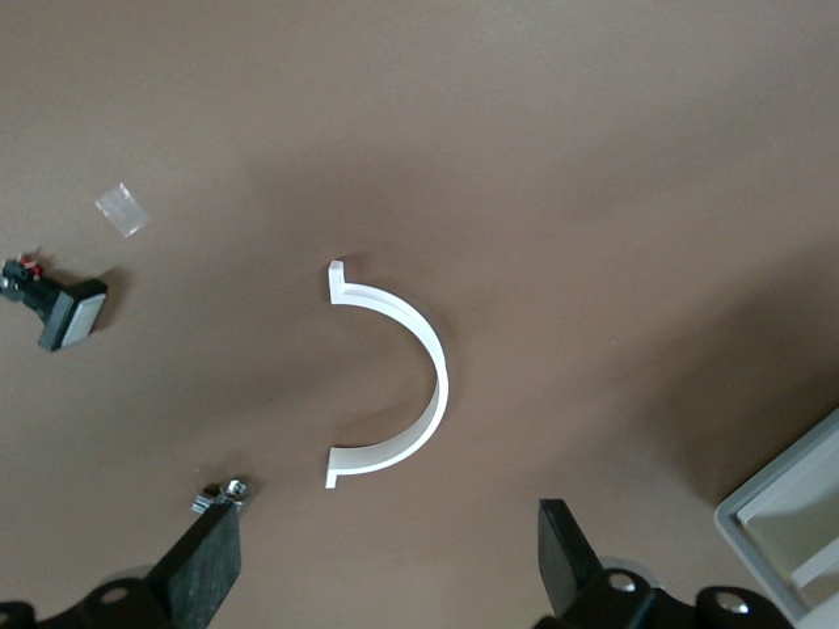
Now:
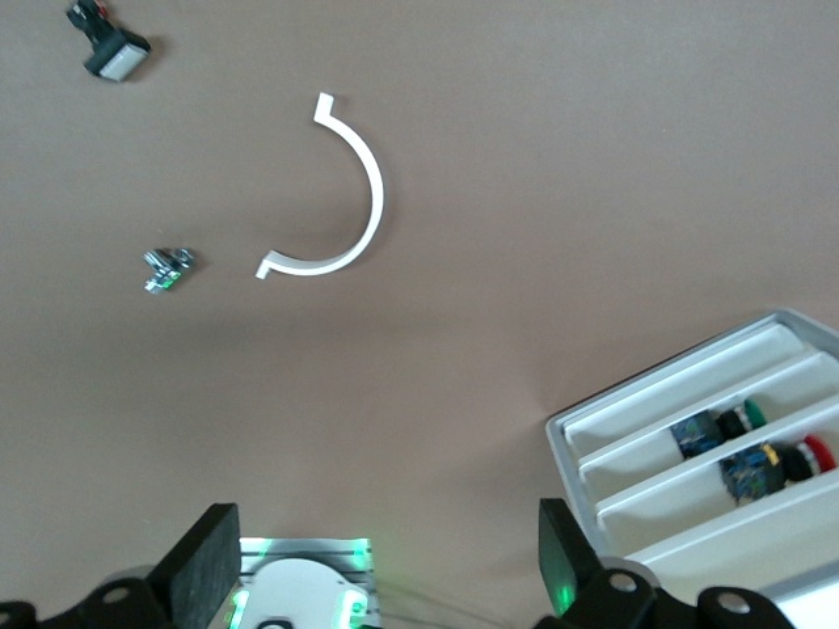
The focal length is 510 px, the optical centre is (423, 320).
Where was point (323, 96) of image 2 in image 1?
[331, 271]
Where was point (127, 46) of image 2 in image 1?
[81, 303]
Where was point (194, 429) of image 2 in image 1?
out of view
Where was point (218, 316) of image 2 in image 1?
[296, 531]
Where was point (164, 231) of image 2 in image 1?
[202, 468]
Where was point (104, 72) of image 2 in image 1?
[65, 342]
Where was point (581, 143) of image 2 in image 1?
[669, 198]
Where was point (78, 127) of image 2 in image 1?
[62, 398]
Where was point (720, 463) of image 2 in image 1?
out of view
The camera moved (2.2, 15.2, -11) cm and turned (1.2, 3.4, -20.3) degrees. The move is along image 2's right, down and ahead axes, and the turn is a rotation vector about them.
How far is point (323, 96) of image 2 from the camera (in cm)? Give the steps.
Match in image 1: (331, 271)
Lens distortion: small
Corrected for the turn = (331, 271) rotated by (-1.2, -3.4, 20.3) degrees = (321, 247)
Parallax in y = 247 - 96 = 151 px
Pixels from centre = 247 - 320 = -73 px
Depth = (focal length * move down - pixels from centre * move ahead) / parallax = (510 * 15.2 - (-73) * (-11)) / 151 = (7752 - 803) / 151 = 6949 / 151 = 46.0 cm
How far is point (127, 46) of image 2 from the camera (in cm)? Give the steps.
Match in image 1: (81, 303)
Lens distortion: small
Corrected for the turn = (81, 303) rotated by (-1.2, -3.4, 20.3) degrees = (64, 185)
Parallax in y = 185 - 46 = 139 px
Pixels from centre = 185 - 320 = -135 px
Depth = (focal length * move down - pixels from centre * move ahead) / parallax = (510 * 15.2 - (-135) * (-11)) / 139 = (7752 - 1485) / 139 = 6267 / 139 = 45.1 cm
